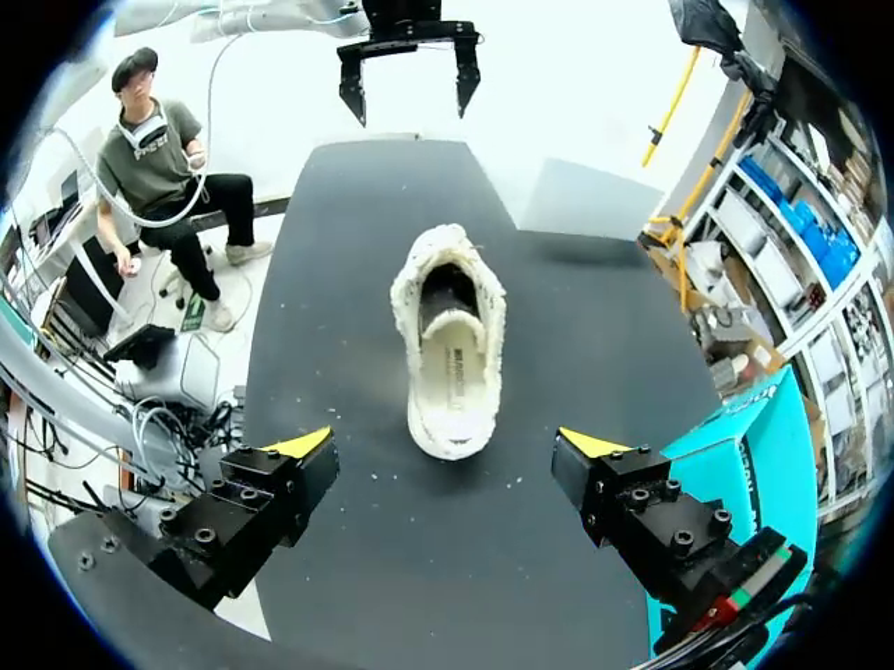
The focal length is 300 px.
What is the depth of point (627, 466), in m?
0.064
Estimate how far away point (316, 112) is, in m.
1.052
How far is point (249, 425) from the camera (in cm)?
23.9
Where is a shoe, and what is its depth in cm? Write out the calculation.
Location: (449, 299)
Endpoints: (407, 348), (504, 334)
Size in pixels = √((504 - 407)² + (348 - 334)²) = 98 px
Physical size ≈ 7.9 cm
Distance = focal length × physical size / size in pixels = 300 × 7.9 / 98 = 24.2 cm
